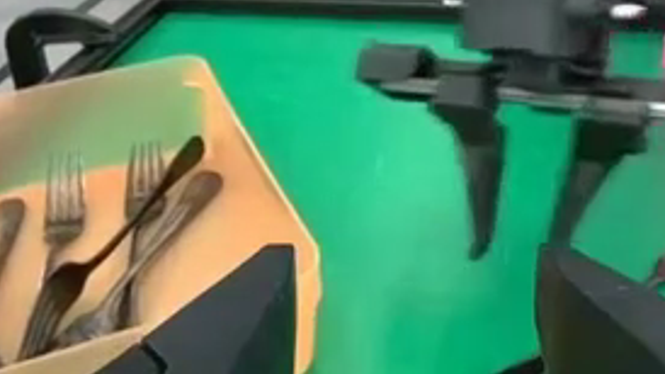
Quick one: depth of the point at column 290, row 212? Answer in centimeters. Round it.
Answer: 37
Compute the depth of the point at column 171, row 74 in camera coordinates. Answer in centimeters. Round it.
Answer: 52
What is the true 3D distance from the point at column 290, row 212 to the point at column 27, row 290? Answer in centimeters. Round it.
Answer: 17
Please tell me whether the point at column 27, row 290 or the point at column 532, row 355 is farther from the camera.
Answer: point at column 27, row 290
